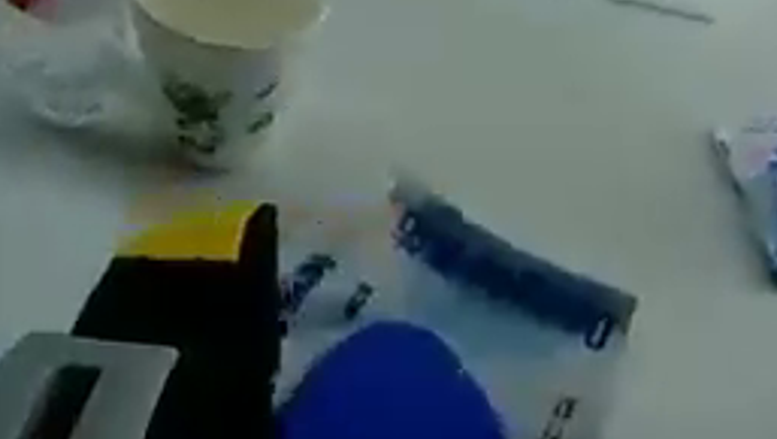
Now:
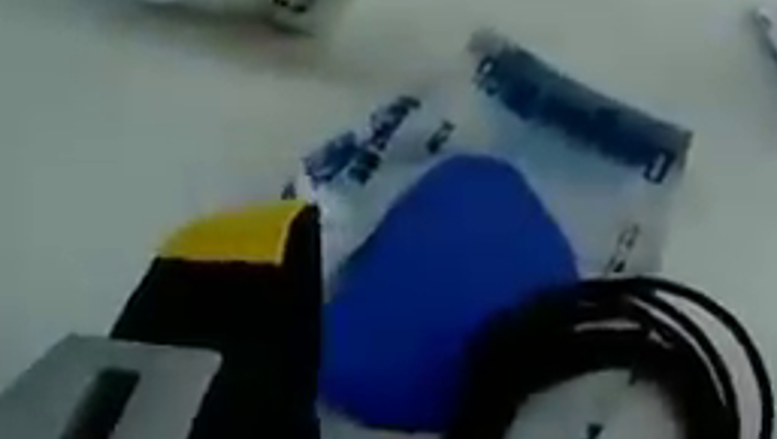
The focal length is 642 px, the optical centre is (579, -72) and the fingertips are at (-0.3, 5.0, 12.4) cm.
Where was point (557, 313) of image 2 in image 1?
out of view
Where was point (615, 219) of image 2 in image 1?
[549, 390]
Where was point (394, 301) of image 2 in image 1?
out of view
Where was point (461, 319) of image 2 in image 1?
out of view
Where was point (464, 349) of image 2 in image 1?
out of view
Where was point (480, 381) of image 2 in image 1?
out of view
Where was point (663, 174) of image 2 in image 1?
[605, 339]
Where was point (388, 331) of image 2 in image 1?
out of view
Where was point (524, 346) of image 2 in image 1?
out of view
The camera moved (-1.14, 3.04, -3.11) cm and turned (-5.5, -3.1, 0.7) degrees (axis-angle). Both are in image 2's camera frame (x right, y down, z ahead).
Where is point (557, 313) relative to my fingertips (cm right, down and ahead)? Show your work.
Same point in image 1: out of view, so can't triangulate
Depth by eye ≈ 18.4 cm
Right of the camera ≈ -0.7 cm
Down from the camera ≈ 12.7 cm
From the fingertips = (right, down, depth) - fingertips = (-0.7, 12.7, 18.4) - (-0.3, 5.0, 12.4) = (-0.4, 7.7, 6.0) cm
Would the fingertips close on that exact spot? no
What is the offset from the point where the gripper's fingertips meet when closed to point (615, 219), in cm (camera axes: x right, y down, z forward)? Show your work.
Same point in image 1: (549, 390)
Lens distortion: too large to triangulate
Depth by eye ≈ 23.0 cm
Right of the camera ≈ 1.4 cm
Down from the camera ≈ 11.3 cm
From the fingertips = (right, down, depth) - fingertips = (1.4, 11.3, 23.0) - (-0.3, 5.0, 12.4) = (1.7, 6.3, 10.6) cm
Would the fingertips close on that exact spot? no
